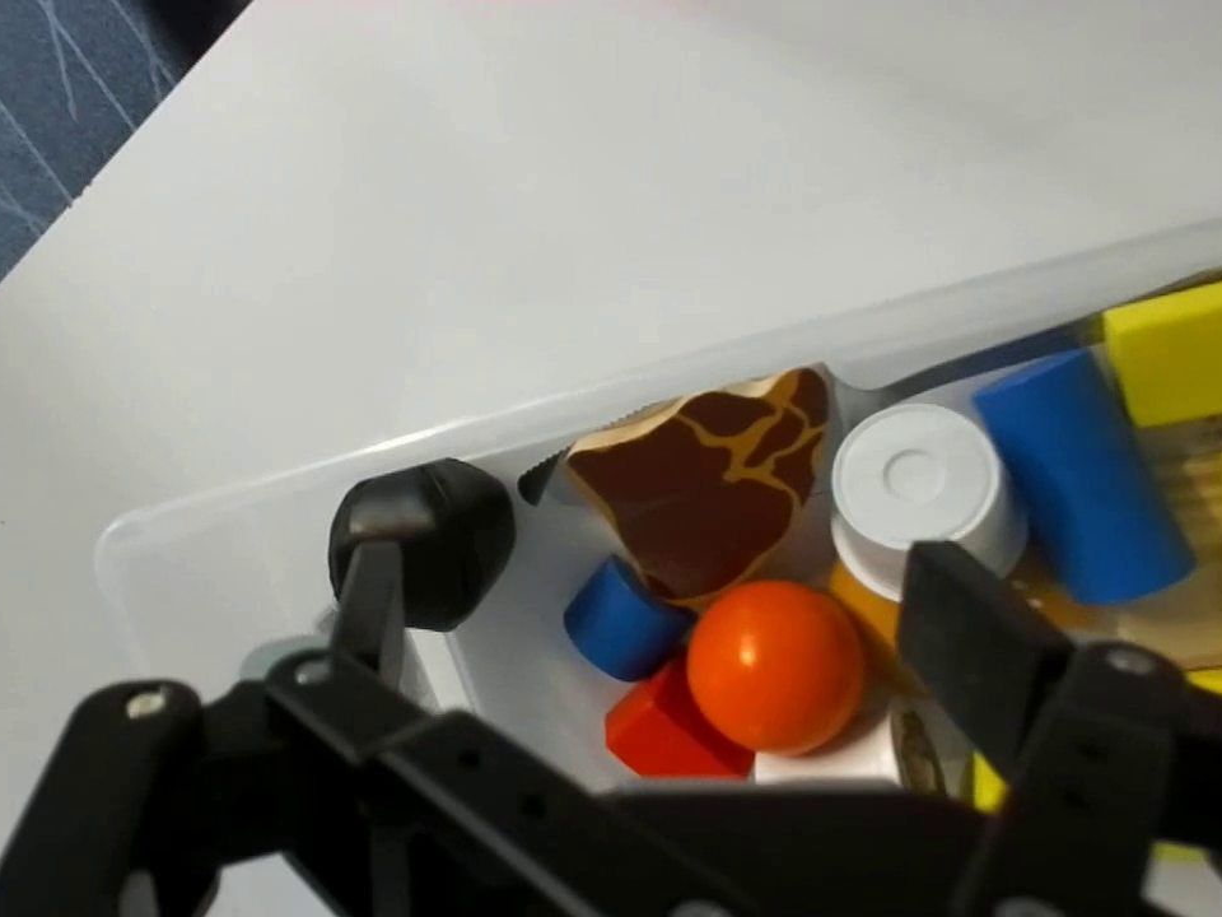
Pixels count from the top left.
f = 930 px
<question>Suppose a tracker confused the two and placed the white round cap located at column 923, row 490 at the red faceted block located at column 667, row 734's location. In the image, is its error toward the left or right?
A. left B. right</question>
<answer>A. left</answer>
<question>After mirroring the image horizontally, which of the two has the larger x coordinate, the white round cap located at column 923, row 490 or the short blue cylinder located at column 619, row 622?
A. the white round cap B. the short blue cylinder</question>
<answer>B. the short blue cylinder</answer>
